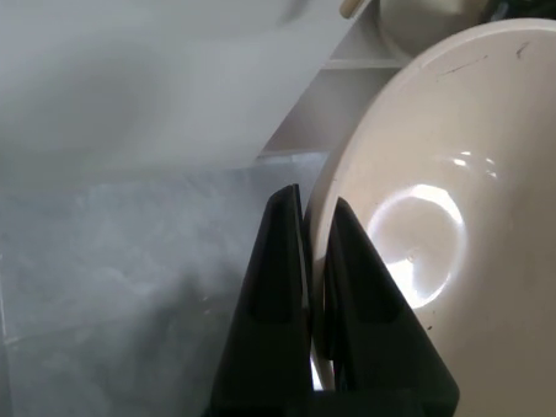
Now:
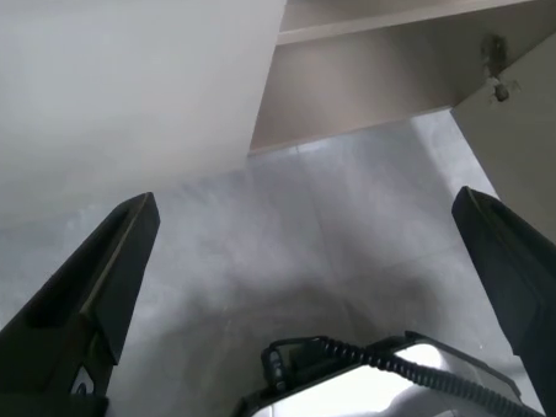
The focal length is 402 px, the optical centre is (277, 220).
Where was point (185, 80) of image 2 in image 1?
[251, 87]
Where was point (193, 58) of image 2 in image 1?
[266, 72]
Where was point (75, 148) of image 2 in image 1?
[139, 128]
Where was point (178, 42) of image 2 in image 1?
[264, 59]
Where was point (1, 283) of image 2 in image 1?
[6, 247]
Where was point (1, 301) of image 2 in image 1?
[4, 265]
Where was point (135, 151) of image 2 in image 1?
[179, 139]
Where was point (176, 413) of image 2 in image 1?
[160, 385]
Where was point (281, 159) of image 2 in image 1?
[277, 164]
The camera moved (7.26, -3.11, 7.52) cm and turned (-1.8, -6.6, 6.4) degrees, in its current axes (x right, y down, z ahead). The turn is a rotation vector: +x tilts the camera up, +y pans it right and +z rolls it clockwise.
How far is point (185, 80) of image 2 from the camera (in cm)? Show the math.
Same point in image 1: (251, 87)
Lens distortion: small
With the camera's turn undone = (251, 87) rotated by (1.8, 6.6, -6.4) degrees = (282, 74)
Disparity in x = 282 - 185 = 97 px
Pixels from centre = 282 - 277 = 5 px
Depth = (focal length * move right - pixels from centre * move ahead) / disparity = (402 * 7.26 - 5 * 7.52) / 97 = (2918.52 - 37.6) / 97 = 2880.92 / 97 = 29.7 cm
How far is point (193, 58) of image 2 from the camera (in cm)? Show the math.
Same point in image 1: (266, 72)
Lens distortion: small
With the camera's turn undone = (266, 72) rotated by (1.8, 6.6, -6.4) degrees = (295, 57)
Disparity in x = 295 - 193 = 102 px
Pixels from centre = 295 - 277 = 18 px
Depth = (focal length * move right - pixels from centre * move ahead) / disparity = (402 * 7.26 - 18 * 7.52) / 102 = (2918.52 - 135.36) / 102 = 2783.16 / 102 = 27.3 cm
